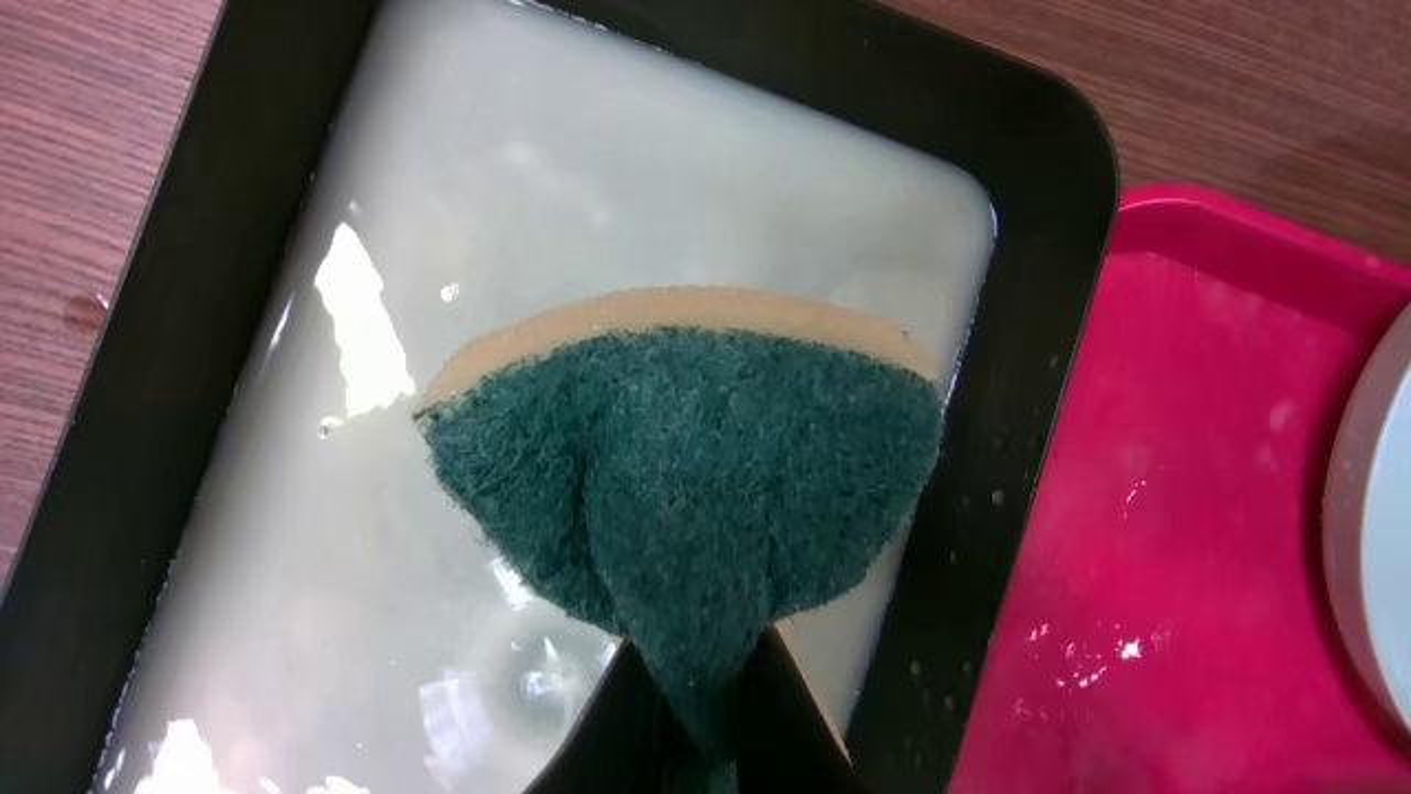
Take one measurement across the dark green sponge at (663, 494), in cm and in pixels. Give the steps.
Actual size ≈ 4.1 cm
Edge pixels: (557, 604), (811, 343)
Size in the image = √((811 − 557)² + (604 − 343)²) = 364 px
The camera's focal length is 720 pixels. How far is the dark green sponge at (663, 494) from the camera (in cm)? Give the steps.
Depth = focal length × actual size ÷ size in the image = 720 × 4.1 ÷ 364 = 8.1 cm
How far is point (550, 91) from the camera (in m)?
0.18
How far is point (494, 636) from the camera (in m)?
0.18
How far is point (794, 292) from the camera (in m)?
0.19
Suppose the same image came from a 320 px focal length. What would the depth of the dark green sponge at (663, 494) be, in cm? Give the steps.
Depth = focal length × actual size ÷ size in the image = 320 × 4.1 ÷ 364 = 3.6 cm
